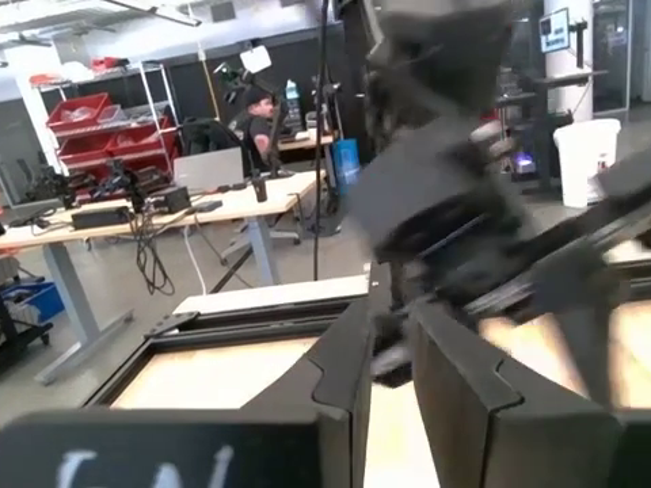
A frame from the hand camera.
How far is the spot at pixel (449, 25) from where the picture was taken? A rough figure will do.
about 0.2 metres

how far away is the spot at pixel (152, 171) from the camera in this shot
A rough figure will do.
about 2.2 metres

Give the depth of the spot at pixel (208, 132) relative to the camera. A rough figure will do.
about 2.6 metres

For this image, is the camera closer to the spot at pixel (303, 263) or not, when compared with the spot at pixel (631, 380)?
nope

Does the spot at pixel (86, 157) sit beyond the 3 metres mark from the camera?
yep

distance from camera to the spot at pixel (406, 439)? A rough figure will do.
about 0.4 metres

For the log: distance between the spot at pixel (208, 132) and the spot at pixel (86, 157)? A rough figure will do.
about 2.6 metres

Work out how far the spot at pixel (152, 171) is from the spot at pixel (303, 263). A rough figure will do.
about 1.2 metres

